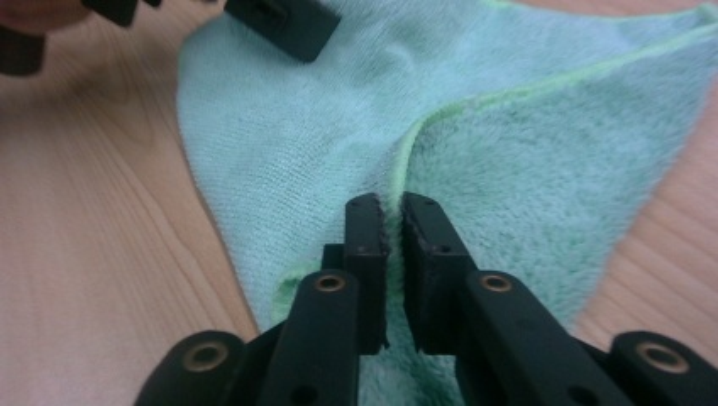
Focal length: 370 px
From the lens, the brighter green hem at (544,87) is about 147 millimetres away.
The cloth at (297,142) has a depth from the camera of 157 millimetres.
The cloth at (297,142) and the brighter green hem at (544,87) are 103 millimetres apart.
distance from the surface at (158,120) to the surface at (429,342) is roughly 168 millimetres
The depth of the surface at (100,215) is 149 millimetres.
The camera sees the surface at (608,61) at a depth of 155 millimetres.
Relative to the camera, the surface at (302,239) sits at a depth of 114 millimetres.
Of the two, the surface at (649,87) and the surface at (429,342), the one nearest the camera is the surface at (429,342).
